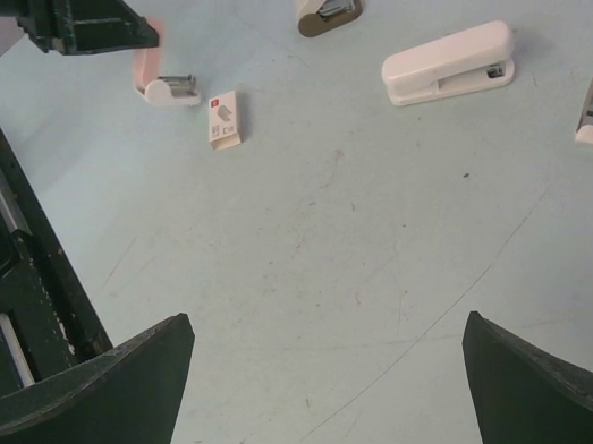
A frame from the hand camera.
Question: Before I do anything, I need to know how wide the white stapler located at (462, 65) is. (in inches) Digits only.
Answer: 1.9

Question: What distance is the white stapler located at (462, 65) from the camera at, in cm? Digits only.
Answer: 38.6

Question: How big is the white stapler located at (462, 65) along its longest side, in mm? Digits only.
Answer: 102

